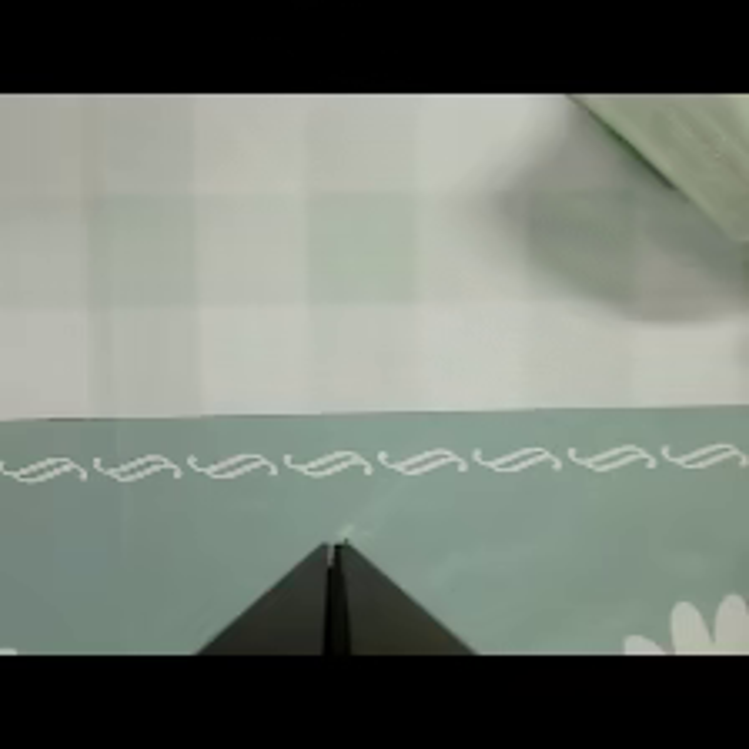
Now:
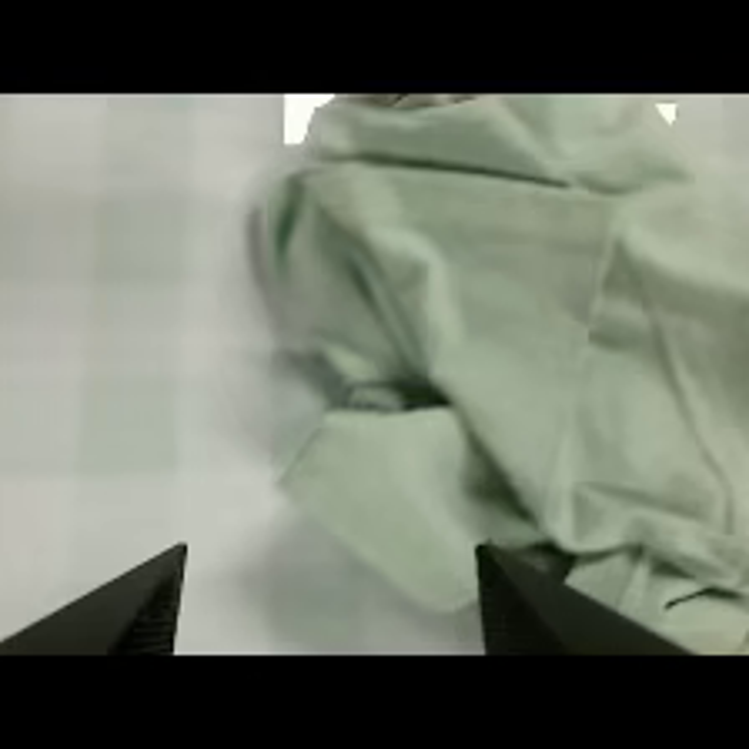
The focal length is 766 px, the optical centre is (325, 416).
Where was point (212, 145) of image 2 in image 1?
out of view
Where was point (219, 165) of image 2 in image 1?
out of view
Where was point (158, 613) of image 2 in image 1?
on the gripper
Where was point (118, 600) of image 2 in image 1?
on the gripper
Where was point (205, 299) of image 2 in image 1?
out of view
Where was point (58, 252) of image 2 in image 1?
out of view
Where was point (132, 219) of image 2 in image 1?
out of view
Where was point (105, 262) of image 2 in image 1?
out of view
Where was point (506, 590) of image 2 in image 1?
on the gripper
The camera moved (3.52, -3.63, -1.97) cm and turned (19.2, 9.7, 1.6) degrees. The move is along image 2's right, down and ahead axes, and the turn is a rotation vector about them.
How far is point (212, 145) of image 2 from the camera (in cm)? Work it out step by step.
Same point in image 1: out of view, so can't triangulate
Depth by eye ~ 36.5 cm
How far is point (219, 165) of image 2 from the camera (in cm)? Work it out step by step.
Same point in image 1: out of view, so can't triangulate
Depth by eye ~ 36.7 cm
